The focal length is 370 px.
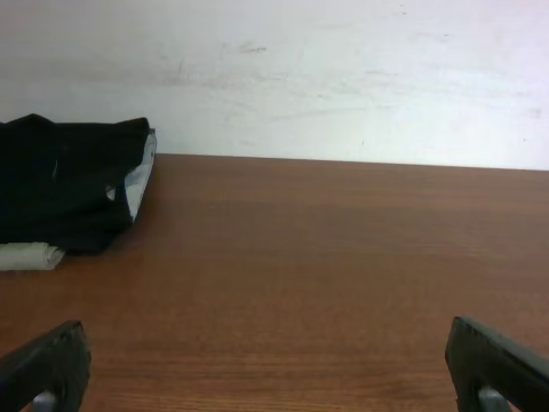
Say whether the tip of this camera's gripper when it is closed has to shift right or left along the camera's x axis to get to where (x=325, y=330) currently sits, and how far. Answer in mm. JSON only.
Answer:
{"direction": "right", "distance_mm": 45}

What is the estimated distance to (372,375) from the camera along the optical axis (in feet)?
0.920

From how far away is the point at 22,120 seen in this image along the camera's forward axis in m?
0.542

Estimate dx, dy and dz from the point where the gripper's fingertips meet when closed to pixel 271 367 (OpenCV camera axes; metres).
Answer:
(-0.001, 0.090, 0.188)

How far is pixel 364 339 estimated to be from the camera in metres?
0.310

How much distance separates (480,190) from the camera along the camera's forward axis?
0.558 metres

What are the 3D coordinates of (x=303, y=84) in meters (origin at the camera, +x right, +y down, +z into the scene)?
(0.045, -0.187, 0.570)

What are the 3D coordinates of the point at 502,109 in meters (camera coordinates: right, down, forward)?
(0.360, -0.152, 0.583)

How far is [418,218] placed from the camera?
1.581 ft

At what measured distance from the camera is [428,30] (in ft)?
1.733

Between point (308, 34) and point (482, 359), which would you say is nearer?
point (482, 359)

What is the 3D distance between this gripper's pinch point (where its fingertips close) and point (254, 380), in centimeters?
20.2

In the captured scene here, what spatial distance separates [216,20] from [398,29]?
0.853 feet

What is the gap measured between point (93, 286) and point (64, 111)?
38.1cm

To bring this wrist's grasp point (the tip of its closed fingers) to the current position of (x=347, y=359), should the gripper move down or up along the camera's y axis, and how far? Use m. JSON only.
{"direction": "down", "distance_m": 0.088}

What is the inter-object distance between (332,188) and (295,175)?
6.4 centimetres

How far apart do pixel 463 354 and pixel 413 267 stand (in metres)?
0.325

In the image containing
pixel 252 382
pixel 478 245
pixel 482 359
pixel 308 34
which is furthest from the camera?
pixel 308 34

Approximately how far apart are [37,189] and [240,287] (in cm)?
24.7

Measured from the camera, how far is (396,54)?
21.49 inches

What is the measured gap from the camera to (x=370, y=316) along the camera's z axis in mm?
333

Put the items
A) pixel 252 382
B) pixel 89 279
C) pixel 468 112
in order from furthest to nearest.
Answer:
1. pixel 468 112
2. pixel 89 279
3. pixel 252 382

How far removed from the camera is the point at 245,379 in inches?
10.77

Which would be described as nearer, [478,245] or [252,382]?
[252,382]

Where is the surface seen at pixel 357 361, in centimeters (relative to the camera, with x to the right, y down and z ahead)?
(6.5, 12.2, 29.2)

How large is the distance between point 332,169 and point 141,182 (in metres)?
0.297

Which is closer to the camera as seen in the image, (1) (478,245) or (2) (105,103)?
(1) (478,245)
